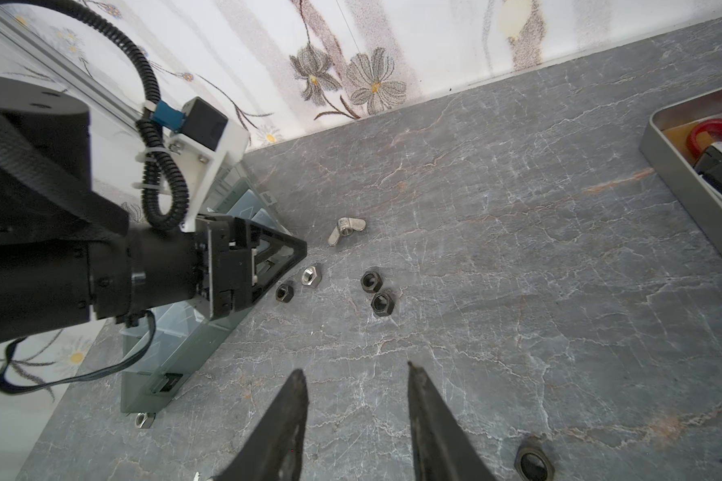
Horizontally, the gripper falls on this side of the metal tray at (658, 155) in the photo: left
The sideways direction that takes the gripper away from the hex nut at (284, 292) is right.
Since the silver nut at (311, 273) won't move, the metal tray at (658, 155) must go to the left in the image to meet it.
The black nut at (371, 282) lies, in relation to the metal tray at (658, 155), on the left side of it in the image.
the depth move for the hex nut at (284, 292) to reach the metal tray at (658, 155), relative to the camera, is closer
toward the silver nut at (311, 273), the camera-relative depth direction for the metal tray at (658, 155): farther
